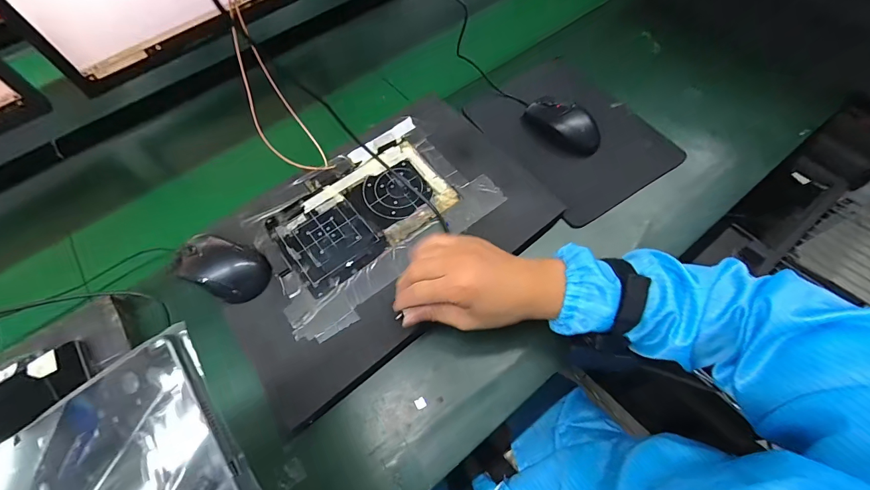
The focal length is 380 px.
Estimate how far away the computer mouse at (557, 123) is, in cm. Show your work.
Endpoints: (527, 106), (599, 147)
True size ≈ 11.8 cm
Apparent size = sqrt((599 - 527)^2 + (147 - 106)^2) = 83 px
Distance = focal length * true size / apparent size = 380 * 11.8 / 83 = 54.0 cm
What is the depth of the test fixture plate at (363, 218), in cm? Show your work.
Endpoints: (284, 263), (431, 169)
True size ≈ 21.9 cm
Apparent size = sqrt((431 - 284)^2 + (263 - 169)^2) = 174 px
Distance = focal length * true size / apparent size = 380 * 21.9 / 174 = 47.8 cm
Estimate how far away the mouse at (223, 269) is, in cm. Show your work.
Endpoints: (182, 245), (266, 288)
True size ≈ 10.6 cm
Apparent size = sqrt((266 - 182)^2 + (288 - 245)^2) = 94 px
Distance = focal length * true size / apparent size = 380 * 10.6 / 94 = 42.9 cm
